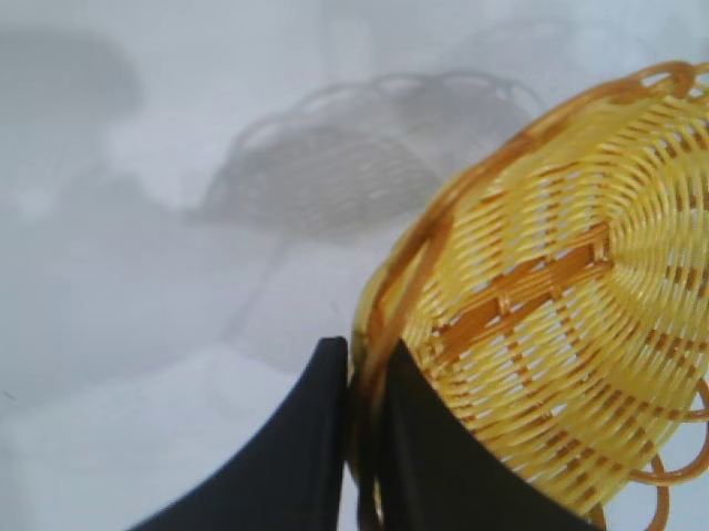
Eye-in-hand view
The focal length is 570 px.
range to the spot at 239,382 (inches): 9.8
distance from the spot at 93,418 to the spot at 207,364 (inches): 1.9
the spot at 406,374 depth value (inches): 4.1
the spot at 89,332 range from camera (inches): 8.8
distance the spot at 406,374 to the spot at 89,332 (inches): 6.6
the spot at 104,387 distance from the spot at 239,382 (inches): 2.1
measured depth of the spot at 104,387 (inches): 9.1
